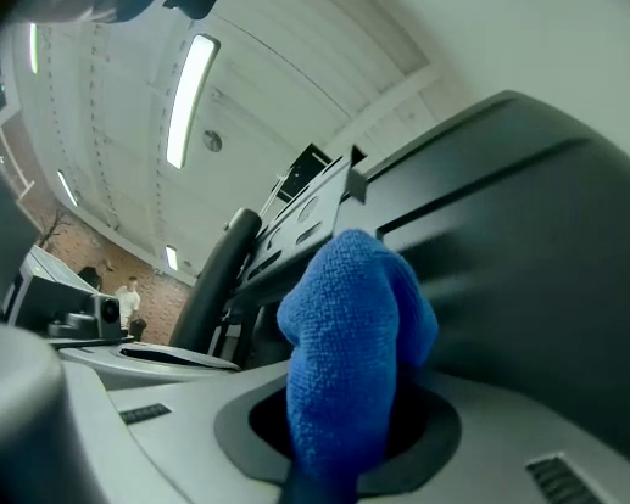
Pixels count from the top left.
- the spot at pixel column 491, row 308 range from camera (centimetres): 8
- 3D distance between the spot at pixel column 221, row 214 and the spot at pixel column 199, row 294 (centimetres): 259
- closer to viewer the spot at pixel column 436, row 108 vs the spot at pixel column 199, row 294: spot at pixel column 199, row 294
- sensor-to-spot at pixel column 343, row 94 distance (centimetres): 115
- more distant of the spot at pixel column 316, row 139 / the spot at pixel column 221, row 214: spot at pixel column 221, row 214
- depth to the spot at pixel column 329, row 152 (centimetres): 148
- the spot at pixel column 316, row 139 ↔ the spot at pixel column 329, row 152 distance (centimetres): 18
